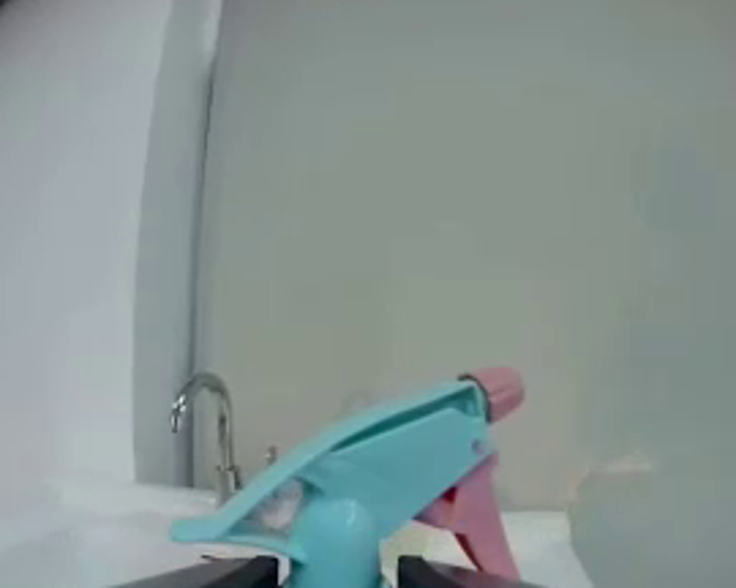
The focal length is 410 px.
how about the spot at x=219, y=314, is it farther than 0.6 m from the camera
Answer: Yep
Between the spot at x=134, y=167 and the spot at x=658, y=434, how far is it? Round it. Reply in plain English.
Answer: Straight-line distance, the spot at x=658, y=434 to the spot at x=134, y=167: 1.15 m.
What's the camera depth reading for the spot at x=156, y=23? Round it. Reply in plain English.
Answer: The spot at x=156, y=23 has a depth from the camera of 0.91 m.
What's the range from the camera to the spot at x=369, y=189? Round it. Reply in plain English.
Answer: The camera sees the spot at x=369, y=189 at a depth of 0.84 m.
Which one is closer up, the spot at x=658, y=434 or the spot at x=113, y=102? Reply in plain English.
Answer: In the depth comparison of the spot at x=658, y=434 and the spot at x=113, y=102, the closer one is the spot at x=658, y=434.
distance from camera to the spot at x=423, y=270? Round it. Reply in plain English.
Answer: The spot at x=423, y=270 appears at a camera distance of 0.78 m.
